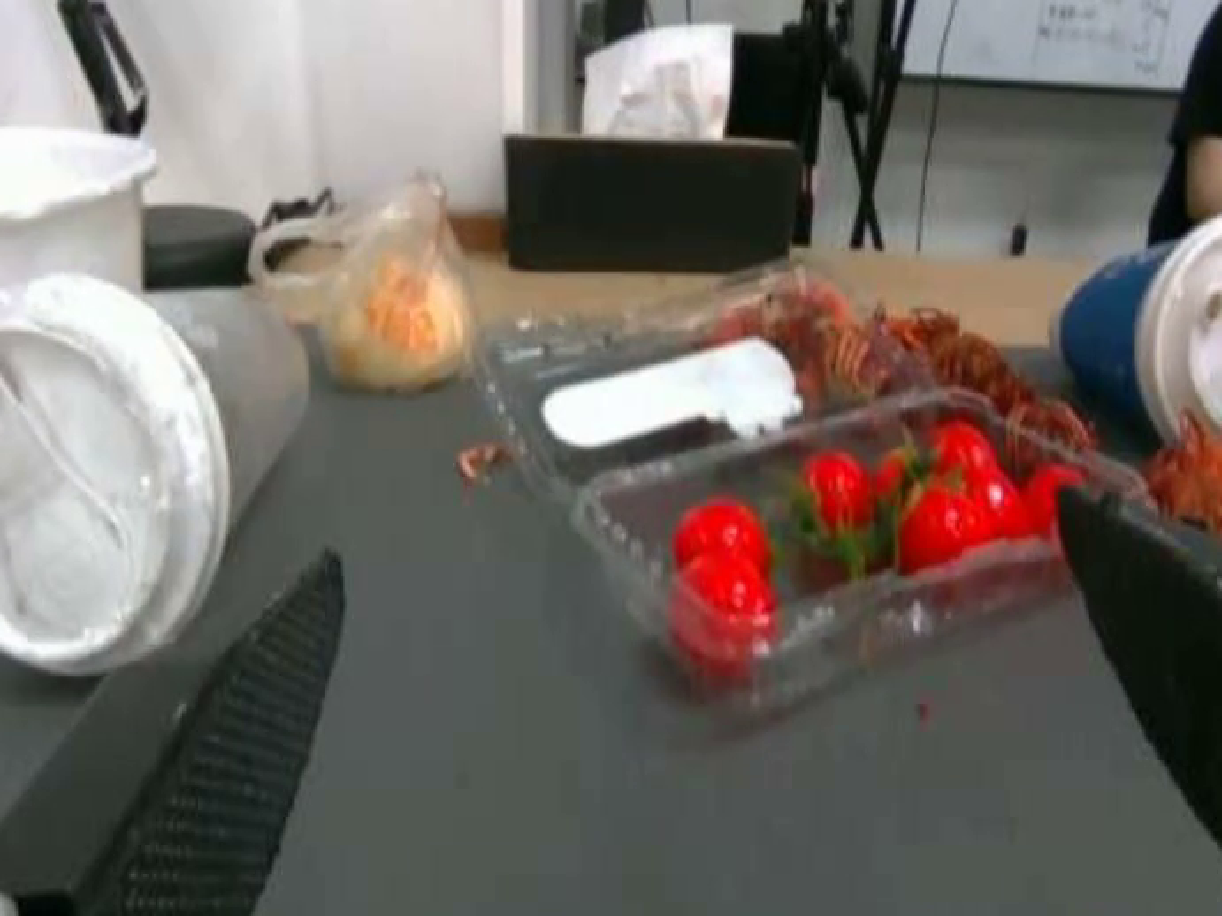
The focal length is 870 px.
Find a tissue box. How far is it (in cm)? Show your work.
Position in the image: (619, 204)
Opposite edges: (509, 202), (795, 207)
Apparent size = √((795 − 509)² + (207 − 202)²) = 286 px
Physical size ≈ 22.6 cm
Distance from the camera = focal length × physical size / apparent size = 870 × 22.6 / 286 = 68.7 cm
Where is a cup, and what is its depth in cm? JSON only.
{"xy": [1173, 328], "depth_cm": 39.4}
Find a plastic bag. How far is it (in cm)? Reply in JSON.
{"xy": [389, 306], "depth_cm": 44.4}
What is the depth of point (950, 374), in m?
0.440
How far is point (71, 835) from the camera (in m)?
0.073
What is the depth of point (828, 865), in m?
0.214
